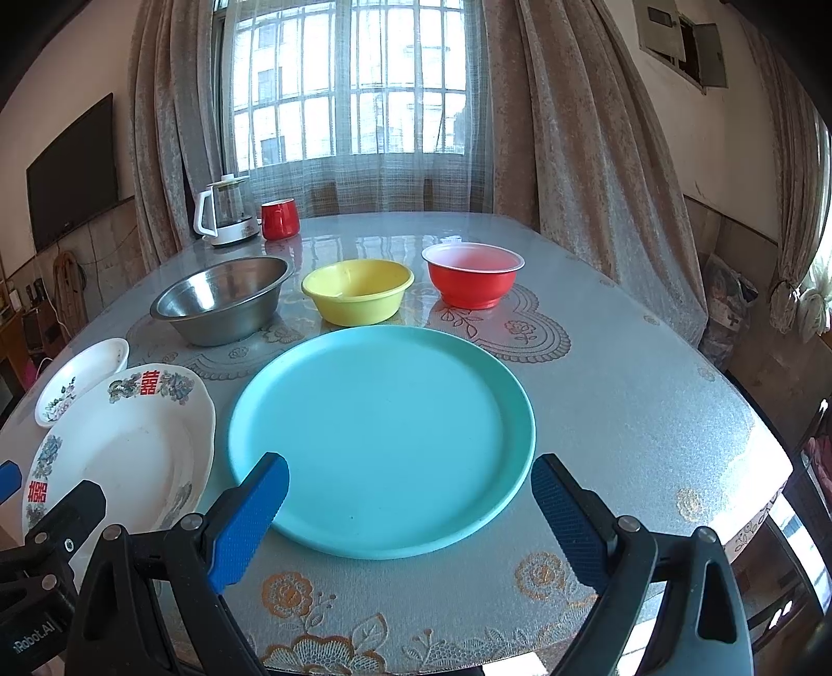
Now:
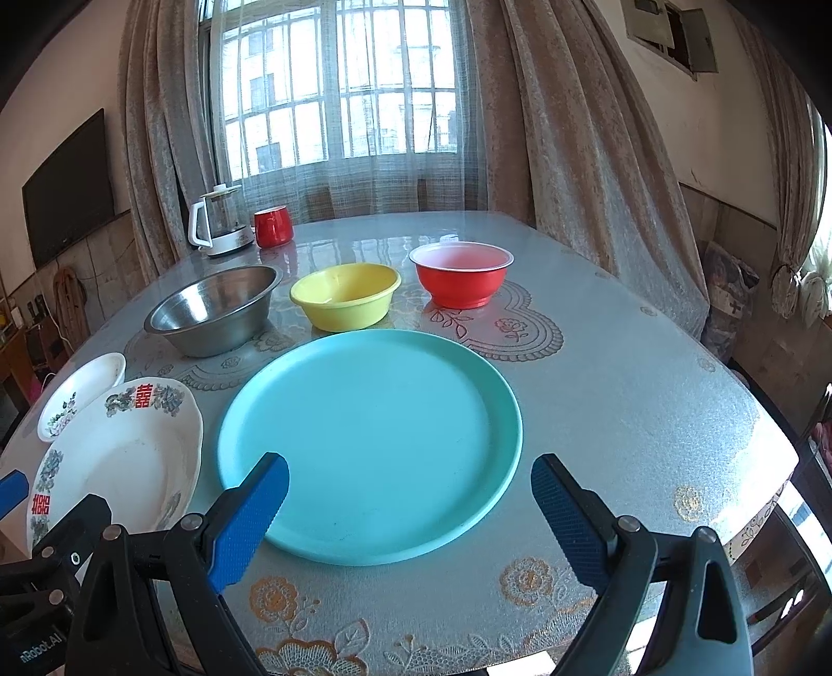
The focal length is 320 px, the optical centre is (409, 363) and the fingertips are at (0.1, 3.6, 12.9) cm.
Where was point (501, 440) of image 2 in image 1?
[514, 440]
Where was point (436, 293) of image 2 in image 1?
[447, 292]
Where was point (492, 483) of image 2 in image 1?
[506, 481]
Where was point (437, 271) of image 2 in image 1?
[449, 270]
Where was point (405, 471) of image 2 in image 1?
[419, 468]
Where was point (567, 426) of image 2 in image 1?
[572, 428]
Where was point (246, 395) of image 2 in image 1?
[255, 387]
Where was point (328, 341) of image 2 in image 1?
[338, 336]
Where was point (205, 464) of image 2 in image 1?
[217, 454]
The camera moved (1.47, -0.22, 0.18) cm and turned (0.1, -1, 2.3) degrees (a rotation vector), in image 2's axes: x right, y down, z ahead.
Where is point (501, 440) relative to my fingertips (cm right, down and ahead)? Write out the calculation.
Match in image 1: (514, 440)
Lens distortion: too large to triangulate
Estimated depth ~ 19.0 cm
Right of the camera ~ 5.7 cm
Down from the camera ~ 4.8 cm
From the fingertips = (right, down, depth) - fingertips = (5.7, 4.8, 19.0) - (0.1, 3.6, 12.9) = (5.6, 1.2, 6.1) cm
Is that point where the fingertips would close? no
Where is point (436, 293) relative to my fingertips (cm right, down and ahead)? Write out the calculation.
Match in image 1: (447, 292)
Lens distortion: small
Corrected for the turn = (447, 292) rotated by (-0.1, 1, -2.3) degrees = (450, 291)
Parallax in x = 450 - 436 = 14 px
Pixels from centre = 450 - 409 = 41 px
Depth = (focal length * move right - pixels from centre * move ahead) / parallax = (320 * 1.47 - 41 * 0.18) / 14 = (470.4 - 7.38) / 14 = 463.02 / 14 = 33.1 cm
Right of the camera ~ 2.8 cm
Down from the camera ~ -7.4 cm
From the fingertips = (right, down, depth) - fingertips = (2.8, -7.4, 33.1) - (0.1, 3.6, 12.9) = (2.7, -11.0, 20.2) cm
Is that point where the fingertips would close? no
